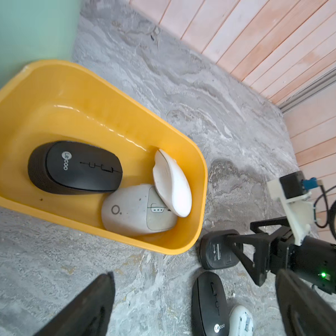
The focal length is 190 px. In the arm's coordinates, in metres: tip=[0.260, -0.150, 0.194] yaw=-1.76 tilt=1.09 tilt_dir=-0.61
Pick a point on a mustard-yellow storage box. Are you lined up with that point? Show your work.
Mustard-yellow storage box: pixel (19, 116)
Where the gripper would land if lowered straight down: (100, 277)
Error right in the picture ≈ -0.120 m
Error up in the picture ≈ 0.144 m
Picture right, in the arm's axes = (cos(yaw), sin(yaw)) = (cos(-1.76), sin(-1.76)) = (-0.188, -0.982)
Picture up, in the arm's axes = (-sin(yaw), cos(yaw)) = (0.982, -0.188)
Move = error right * picture right + error up * picture up = -0.120 * (-0.188, -0.982) + 0.144 * (0.982, -0.188) = (0.164, 0.091) m
New position = tip + move = (0.260, -0.150) + (0.164, 0.091) = (0.424, -0.059) m
Length of the move = sqrt(0.164^2 + 0.091^2) = 0.188 m
Lined up (within 0.02 m)? 0.188 >= 0.02, so no
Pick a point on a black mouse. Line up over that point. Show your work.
Black mouse: pixel (217, 252)
Where the gripper would land if lowered straight down: (100, 277)
Error right in the picture ≈ 0.167 m
Error up in the picture ≈ 0.032 m
Picture right, in the arm's axes = (cos(yaw), sin(yaw)) = (cos(-1.76), sin(-1.76)) = (-0.188, -0.982)
Picture up, in the arm's axes = (-sin(yaw), cos(yaw)) = (0.982, -0.188)
Move = error right * picture right + error up * picture up = 0.167 * (-0.188, -0.982) + 0.032 * (0.982, -0.188) = (0.000, -0.170) m
New position = tip + move = (0.260, -0.150) + (0.000, -0.170) = (0.260, -0.320) m
Length of the move = sqrt(0.000^2 + (-0.170)^2) = 0.170 m
Already lined up (within 0.02 m)? 0.170 >= 0.02, so no
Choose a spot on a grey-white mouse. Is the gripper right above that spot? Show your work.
Grey-white mouse: pixel (135, 213)
Where the gripper would land if lowered straight down: (100, 277)
Error right in the picture ≈ 0.017 m
Error up in the picture ≈ 0.066 m
Picture right, in the arm's axes = (cos(yaw), sin(yaw)) = (cos(-1.76), sin(-1.76)) = (-0.188, -0.982)
Picture up, in the arm's axes = (-sin(yaw), cos(yaw)) = (0.982, -0.188)
Move = error right * picture right + error up * picture up = 0.017 * (-0.188, -0.982) + 0.066 * (0.982, -0.188) = (0.062, -0.029) m
New position = tip + move = (0.260, -0.150) + (0.062, -0.029) = (0.322, -0.179) m
Length of the move = sqrt(0.062^2 + (-0.029)^2) = 0.068 m
Lined up (within 0.02 m)? 0.068 >= 0.02, so no
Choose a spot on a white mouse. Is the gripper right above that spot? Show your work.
White mouse: pixel (172, 184)
Where the gripper would land if lowered straight down: (100, 277)
Error right in the picture ≈ 0.052 m
Error up in the picture ≈ 0.103 m
Picture right, in the arm's axes = (cos(yaw), sin(yaw)) = (cos(-1.76), sin(-1.76)) = (-0.188, -0.982)
Picture up, in the arm's axes = (-sin(yaw), cos(yaw)) = (0.982, -0.188)
Move = error right * picture right + error up * picture up = 0.052 * (-0.188, -0.982) + 0.103 * (0.982, -0.188) = (0.091, -0.070) m
New position = tip + move = (0.260, -0.150) + (0.091, -0.070) = (0.351, -0.220) m
Length of the move = sqrt(0.091^2 + (-0.070)^2) = 0.115 m
Lined up (within 0.02 m)? 0.115 >= 0.02, so no
